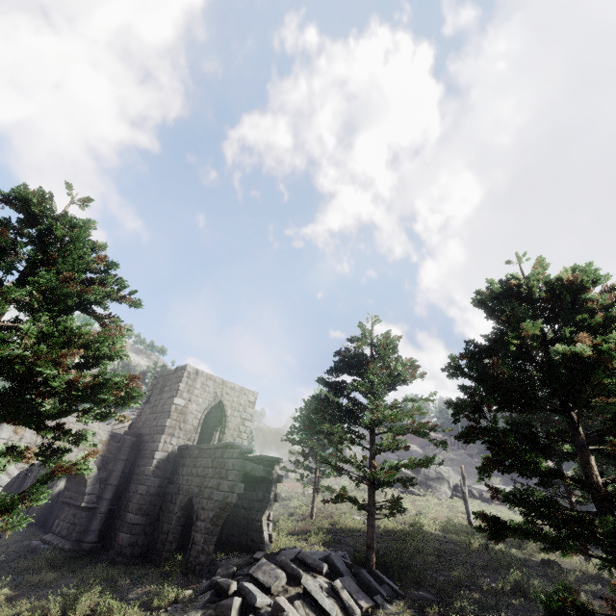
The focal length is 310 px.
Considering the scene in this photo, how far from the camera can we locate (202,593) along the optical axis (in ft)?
34.6

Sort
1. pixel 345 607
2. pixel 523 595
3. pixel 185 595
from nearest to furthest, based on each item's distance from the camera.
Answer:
pixel 345 607
pixel 185 595
pixel 523 595

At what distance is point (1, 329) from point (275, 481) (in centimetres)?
1373

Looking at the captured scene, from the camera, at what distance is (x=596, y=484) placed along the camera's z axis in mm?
6082

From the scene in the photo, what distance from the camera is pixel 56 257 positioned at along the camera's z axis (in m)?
6.20

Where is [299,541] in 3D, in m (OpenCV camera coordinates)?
(-0.46, 13.06, 17.23)

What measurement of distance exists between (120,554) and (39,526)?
1043 centimetres

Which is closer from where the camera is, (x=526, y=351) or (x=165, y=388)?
(x=526, y=351)

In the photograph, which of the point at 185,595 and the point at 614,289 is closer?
the point at 614,289

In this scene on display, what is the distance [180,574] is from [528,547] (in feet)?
66.0

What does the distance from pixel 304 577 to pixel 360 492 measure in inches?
1064

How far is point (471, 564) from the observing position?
48.2ft

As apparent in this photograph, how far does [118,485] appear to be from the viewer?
17.2 meters

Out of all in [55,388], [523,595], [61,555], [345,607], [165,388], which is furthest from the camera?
[165,388]

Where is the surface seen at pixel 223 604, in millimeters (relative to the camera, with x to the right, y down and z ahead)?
(-2502, 8820, 9148)

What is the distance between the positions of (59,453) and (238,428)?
46.4 feet

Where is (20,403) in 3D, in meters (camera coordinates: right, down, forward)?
(-5.24, 1.75, 5.62)

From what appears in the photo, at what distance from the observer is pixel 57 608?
9.38 metres

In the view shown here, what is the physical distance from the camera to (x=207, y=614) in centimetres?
916

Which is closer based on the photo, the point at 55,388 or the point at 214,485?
the point at 55,388

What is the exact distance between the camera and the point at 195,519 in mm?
13703

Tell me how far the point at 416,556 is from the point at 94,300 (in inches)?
696

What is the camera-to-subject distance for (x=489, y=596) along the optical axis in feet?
36.1
